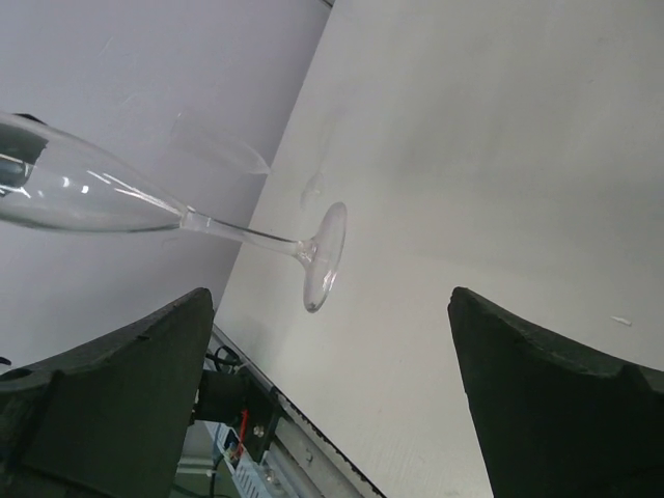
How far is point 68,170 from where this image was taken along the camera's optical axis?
0.652ft

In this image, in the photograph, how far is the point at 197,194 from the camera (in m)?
0.80

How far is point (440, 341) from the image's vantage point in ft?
1.06

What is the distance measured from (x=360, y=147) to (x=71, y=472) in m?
0.50

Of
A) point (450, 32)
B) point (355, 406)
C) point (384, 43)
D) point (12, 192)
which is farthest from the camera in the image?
point (384, 43)

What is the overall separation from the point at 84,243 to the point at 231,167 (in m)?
0.30

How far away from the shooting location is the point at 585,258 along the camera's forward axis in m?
0.25

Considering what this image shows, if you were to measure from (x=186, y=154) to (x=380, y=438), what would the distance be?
0.64 m

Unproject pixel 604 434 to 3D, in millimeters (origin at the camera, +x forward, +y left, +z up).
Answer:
(64, -43, -29)

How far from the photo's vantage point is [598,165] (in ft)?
0.87

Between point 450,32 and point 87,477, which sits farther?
point 450,32

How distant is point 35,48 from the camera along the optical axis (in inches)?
25.38

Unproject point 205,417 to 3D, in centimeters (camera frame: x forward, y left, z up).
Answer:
(50.5, 16.2, -21.2)

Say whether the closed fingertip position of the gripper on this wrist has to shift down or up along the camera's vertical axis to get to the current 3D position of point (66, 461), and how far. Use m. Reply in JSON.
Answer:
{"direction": "down", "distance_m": 0.019}

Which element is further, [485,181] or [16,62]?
[16,62]

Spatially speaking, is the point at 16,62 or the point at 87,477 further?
the point at 16,62

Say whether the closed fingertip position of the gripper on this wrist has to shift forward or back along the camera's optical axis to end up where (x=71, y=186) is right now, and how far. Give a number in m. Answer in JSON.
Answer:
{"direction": "forward", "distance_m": 0.049}

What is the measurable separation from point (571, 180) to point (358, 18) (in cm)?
54.2

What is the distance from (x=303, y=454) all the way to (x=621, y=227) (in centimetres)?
35.0

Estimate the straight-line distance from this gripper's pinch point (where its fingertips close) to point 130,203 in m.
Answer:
0.13

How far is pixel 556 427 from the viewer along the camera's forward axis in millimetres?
77

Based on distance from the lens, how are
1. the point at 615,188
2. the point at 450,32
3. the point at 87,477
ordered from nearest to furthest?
1. the point at 87,477
2. the point at 615,188
3. the point at 450,32

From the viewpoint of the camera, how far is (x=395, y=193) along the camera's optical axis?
43.6 centimetres

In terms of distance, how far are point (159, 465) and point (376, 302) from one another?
31.2 cm

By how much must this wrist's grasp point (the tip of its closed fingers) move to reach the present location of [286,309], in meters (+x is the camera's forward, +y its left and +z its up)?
(0.398, 0.063, -0.065)

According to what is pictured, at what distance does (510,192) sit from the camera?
315 mm

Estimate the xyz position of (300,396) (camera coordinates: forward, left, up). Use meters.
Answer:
(0.455, 0.039, -0.167)
